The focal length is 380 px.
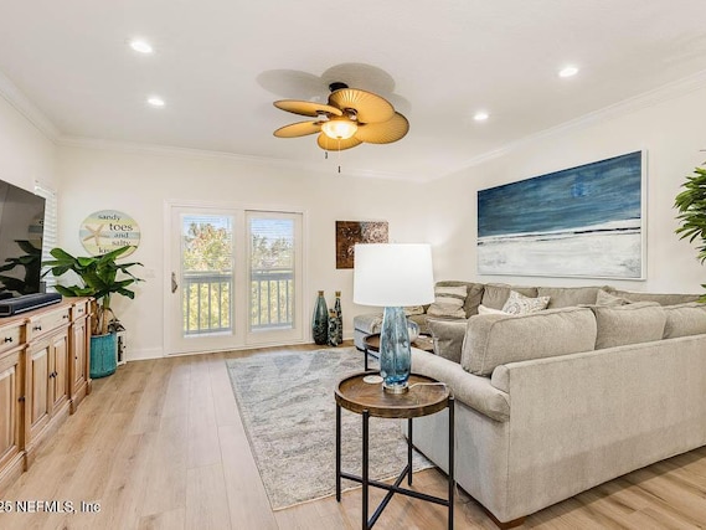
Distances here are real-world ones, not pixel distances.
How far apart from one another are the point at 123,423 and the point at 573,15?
13.4 feet

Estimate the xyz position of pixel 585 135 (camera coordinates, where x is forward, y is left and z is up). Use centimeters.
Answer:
(375, -235, 131)

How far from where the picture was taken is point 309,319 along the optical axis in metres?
5.55

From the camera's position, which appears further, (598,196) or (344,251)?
(344,251)

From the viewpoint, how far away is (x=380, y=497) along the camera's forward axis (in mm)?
1973

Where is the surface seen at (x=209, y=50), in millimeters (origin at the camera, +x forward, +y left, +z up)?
(2569, 973, 1455)

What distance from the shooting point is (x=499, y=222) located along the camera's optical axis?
4.71m

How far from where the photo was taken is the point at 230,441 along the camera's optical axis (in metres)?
2.61

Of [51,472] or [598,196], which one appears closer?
[51,472]

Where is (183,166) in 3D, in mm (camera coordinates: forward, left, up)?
(4854, 2169, 1253)

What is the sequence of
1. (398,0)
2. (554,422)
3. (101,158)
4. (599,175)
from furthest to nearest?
(101,158)
(599,175)
(398,0)
(554,422)

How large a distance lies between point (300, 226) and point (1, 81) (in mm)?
3328

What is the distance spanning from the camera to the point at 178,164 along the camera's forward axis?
15.9ft

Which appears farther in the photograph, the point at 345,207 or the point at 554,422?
the point at 345,207

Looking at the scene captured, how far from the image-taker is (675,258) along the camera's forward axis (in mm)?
3031

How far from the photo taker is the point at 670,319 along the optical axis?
86.5 inches

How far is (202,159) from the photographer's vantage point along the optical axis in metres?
4.93

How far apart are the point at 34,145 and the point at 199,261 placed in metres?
1.98

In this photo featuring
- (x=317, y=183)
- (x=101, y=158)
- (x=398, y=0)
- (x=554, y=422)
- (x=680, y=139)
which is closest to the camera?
(x=554, y=422)

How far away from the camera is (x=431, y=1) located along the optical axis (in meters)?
2.06

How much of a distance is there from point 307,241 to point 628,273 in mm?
3866

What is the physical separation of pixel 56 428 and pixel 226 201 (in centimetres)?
308

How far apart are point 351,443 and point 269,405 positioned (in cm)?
99
